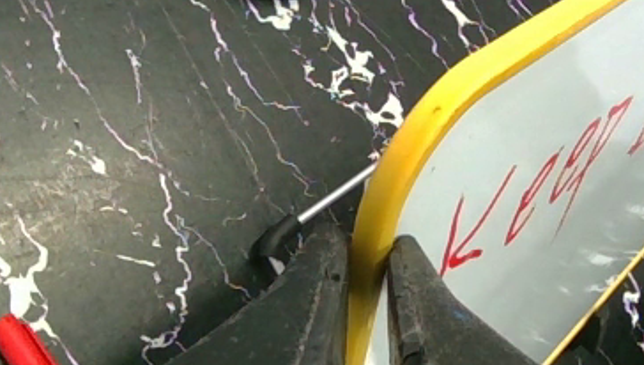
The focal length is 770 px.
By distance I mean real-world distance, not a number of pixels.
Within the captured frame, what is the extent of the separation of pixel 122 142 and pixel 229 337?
10.81 inches

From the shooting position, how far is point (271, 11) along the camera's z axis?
1.368 feet

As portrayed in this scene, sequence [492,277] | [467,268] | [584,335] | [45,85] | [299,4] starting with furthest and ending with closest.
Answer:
[584,335] > [299,4] > [45,85] > [492,277] > [467,268]

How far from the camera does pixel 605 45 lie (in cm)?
17.3

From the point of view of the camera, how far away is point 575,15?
0.150 metres

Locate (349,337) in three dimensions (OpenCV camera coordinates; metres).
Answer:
(0.005, 0.028, 0.140)

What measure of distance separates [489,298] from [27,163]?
207mm

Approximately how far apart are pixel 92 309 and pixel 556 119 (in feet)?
0.731

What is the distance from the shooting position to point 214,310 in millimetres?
355

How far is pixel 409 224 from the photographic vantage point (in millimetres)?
140

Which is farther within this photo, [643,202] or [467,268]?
[643,202]

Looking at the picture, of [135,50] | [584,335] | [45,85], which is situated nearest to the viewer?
[45,85]

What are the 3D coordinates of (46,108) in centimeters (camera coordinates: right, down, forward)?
(-11.9, -3.2, 33.9)

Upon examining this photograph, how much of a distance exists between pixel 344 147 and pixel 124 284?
14.1 cm

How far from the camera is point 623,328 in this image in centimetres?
50.0

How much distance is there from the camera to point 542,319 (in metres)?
0.300

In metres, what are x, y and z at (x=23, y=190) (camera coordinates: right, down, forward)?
(-0.123, 0.003, 0.326)

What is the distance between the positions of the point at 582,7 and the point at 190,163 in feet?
0.810

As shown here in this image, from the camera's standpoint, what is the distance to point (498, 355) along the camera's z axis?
0.085 metres

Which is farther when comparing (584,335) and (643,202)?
(584,335)

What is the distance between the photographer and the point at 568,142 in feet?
0.646

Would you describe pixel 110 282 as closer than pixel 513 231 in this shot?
No

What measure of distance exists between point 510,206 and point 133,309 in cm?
20.0
